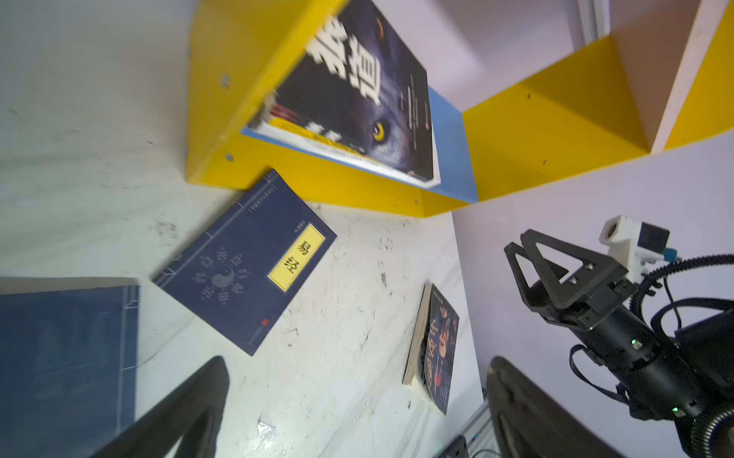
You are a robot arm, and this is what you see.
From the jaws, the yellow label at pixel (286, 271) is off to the left as seen in the photo.
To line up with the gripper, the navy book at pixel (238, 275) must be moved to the right in this image.
